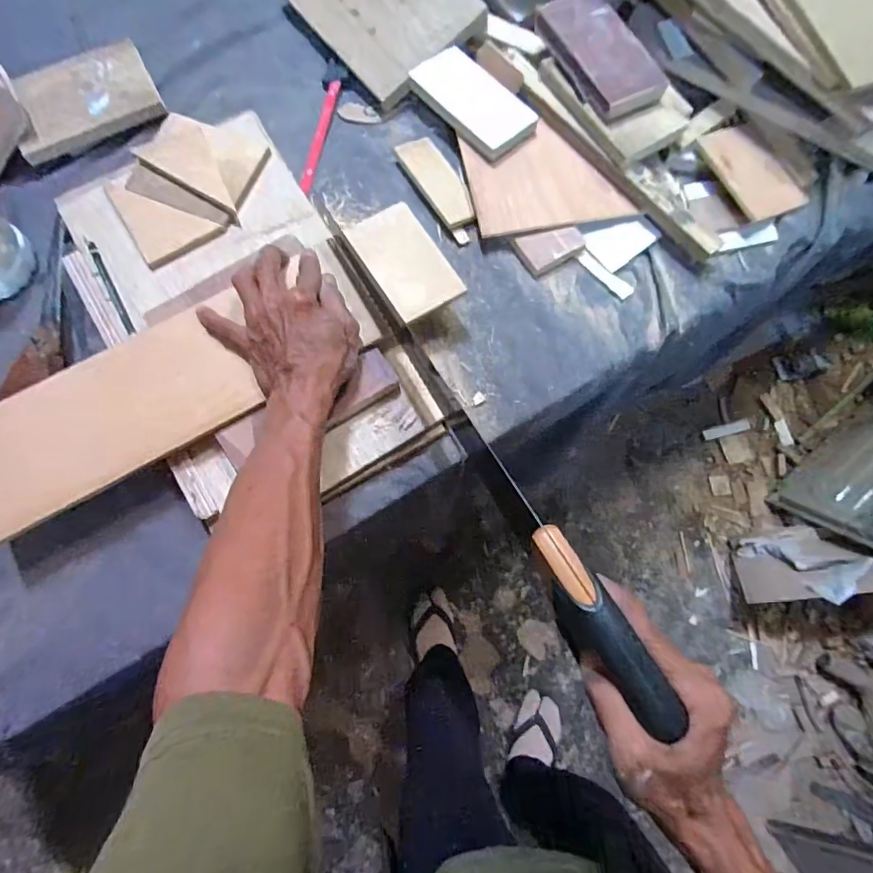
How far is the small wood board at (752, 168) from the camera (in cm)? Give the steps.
Endpoints: (718, 130), (782, 215)
True size ≈ 11.2 cm
Size in pixels = √((782 − 718)² + (215 − 130)²) = 106 px
Focal length ≈ 490 px
Depth = focal length × true size / size in pixels = 490 × 11.2 / 106 = 51.8 cm
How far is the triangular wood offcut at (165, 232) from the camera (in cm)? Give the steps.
Endpoints: (105, 185), (224, 231)
True size ≈ 12.6 cm
Size in pixels = √((224 − 105)² + (231 − 185)²) = 128 px
Depth = focal length × true size / size in pixels = 490 × 12.6 / 128 = 48.2 cm
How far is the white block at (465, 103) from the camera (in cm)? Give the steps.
Endpoints: (425, 60), (519, 143)
True size ≈ 13.2 cm
Size in pixels = √((519 − 425)² + (143 − 60)²) = 125 px
Depth = focal length × true size / size in pixels = 490 × 13.2 / 125 = 51.7 cm
